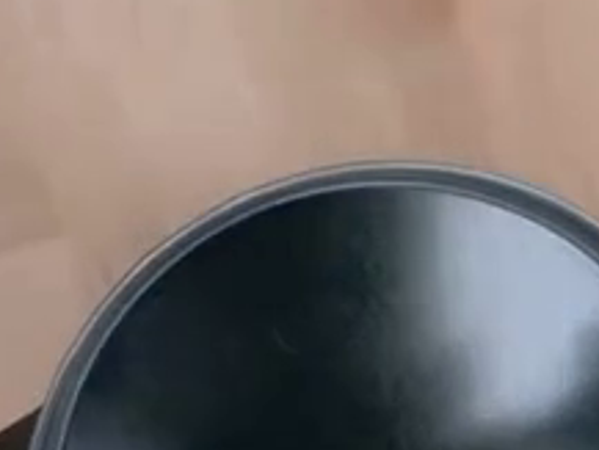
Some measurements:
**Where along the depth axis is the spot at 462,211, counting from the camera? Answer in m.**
0.085

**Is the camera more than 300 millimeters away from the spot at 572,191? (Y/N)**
N

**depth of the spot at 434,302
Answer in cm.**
8.3

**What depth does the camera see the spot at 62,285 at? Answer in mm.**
191

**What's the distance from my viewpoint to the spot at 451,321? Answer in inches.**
3.3

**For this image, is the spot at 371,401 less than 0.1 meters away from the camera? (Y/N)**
Y

